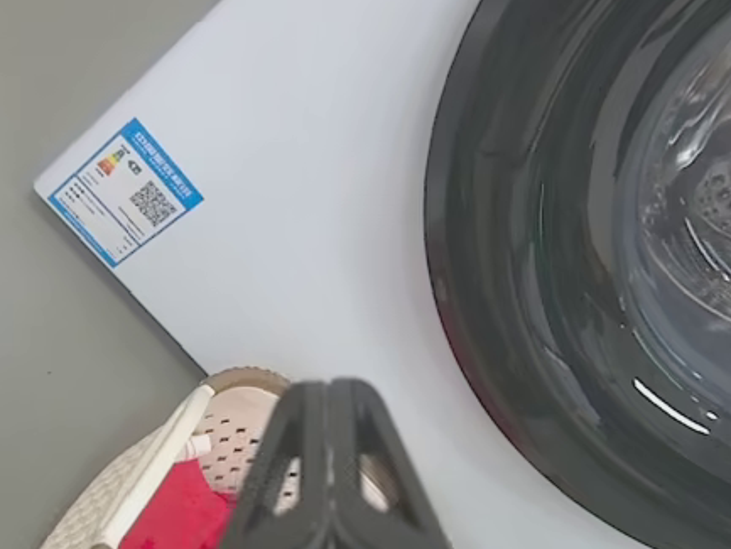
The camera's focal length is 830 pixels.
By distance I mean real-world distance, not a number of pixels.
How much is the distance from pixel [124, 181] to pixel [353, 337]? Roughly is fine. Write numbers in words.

Nineteen centimetres

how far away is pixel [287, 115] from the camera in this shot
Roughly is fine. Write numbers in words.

Fifty-one centimetres

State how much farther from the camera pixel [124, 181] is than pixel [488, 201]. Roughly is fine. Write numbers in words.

Eight centimetres

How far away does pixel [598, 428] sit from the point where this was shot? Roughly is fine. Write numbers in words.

Fifty-three centimetres

